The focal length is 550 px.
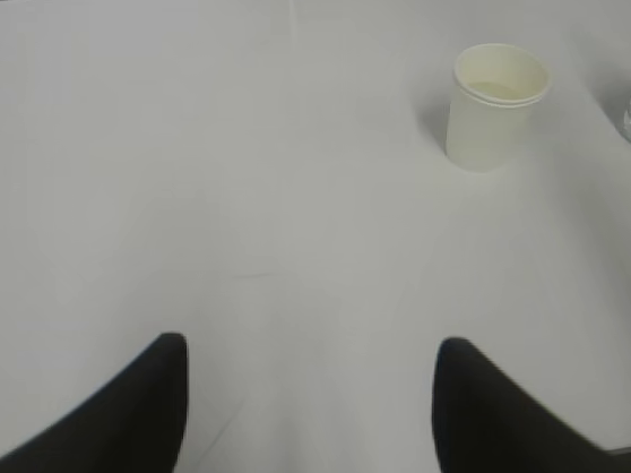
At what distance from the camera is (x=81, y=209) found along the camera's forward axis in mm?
435

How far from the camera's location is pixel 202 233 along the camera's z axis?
424mm

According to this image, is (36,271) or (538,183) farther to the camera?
(538,183)

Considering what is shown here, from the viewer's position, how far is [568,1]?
0.643 m

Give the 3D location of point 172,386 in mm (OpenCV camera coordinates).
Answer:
(-27, 28, 105)

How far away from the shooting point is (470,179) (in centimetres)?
46.6

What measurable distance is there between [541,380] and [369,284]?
0.408 ft

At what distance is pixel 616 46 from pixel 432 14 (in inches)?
7.70

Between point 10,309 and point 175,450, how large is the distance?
0.324 meters

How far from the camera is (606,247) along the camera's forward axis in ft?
1.399

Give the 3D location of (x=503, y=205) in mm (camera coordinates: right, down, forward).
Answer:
(151, -25, 450)

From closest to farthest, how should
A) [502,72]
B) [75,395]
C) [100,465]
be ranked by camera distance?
[100,465]
[75,395]
[502,72]

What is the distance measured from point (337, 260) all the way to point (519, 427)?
0.327m

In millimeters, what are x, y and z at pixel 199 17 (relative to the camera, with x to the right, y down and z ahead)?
(-128, -243, 607)

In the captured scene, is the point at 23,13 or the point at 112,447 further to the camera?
the point at 23,13

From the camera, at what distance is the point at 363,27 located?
60.2cm

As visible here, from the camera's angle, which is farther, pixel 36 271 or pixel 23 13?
pixel 23 13

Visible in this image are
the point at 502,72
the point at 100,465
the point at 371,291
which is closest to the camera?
the point at 100,465

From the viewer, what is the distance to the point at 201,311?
1.257 ft

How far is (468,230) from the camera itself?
0.432 metres

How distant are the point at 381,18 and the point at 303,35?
0.093m

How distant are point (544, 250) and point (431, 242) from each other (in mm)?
84

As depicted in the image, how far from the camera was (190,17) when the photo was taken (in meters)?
0.607
